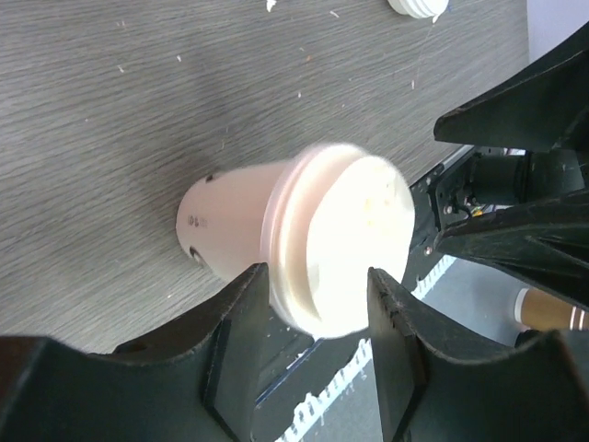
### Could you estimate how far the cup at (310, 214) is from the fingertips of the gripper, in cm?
2 cm

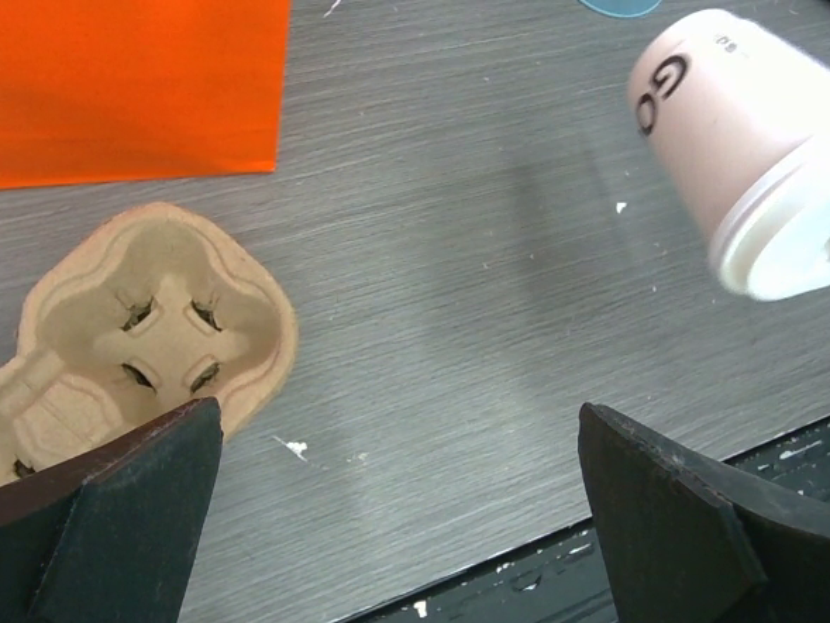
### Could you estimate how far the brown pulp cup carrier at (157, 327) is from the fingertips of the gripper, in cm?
20 cm

